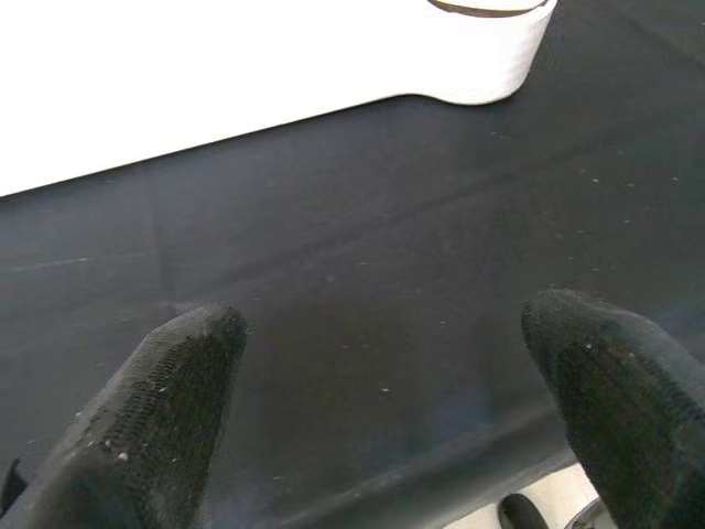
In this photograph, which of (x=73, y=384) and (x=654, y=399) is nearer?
(x=654, y=399)

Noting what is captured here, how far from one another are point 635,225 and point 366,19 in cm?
14.6

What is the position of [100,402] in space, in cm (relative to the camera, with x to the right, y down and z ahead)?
(-3.7, 2.0, 6.4)

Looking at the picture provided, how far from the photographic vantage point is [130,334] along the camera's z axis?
0.580ft

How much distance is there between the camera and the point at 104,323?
18.0 cm

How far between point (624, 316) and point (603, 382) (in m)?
0.01

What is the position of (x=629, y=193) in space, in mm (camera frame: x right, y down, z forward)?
(125, -32, 204)

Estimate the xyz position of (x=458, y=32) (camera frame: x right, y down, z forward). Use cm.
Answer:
(4.6, -10.2, 19.7)

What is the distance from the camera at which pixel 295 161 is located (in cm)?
22.2

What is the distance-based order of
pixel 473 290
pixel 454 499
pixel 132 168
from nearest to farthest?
pixel 454 499
pixel 473 290
pixel 132 168

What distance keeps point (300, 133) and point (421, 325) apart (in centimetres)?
11.9

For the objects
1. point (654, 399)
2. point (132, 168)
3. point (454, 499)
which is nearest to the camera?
point (654, 399)

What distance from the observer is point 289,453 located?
5.93 inches

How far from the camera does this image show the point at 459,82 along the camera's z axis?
222 millimetres

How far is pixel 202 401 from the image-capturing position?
0.08m

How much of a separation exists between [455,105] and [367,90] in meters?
0.05

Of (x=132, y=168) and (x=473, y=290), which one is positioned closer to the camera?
(x=473, y=290)

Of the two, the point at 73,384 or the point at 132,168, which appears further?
the point at 132,168

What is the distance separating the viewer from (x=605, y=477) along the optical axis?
0.07 meters

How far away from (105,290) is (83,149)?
0.225 ft

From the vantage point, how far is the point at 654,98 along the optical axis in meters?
0.24

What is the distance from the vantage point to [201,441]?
76 millimetres

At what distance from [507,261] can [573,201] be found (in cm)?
4.7
